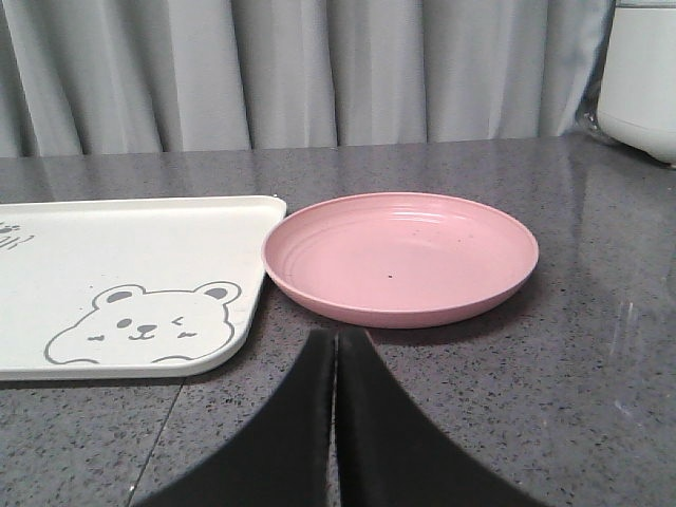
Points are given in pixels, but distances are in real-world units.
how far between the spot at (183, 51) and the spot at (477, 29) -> Roughly 0.397 m.
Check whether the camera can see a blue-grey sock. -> No.
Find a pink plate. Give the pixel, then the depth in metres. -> (401, 254), 0.410 m
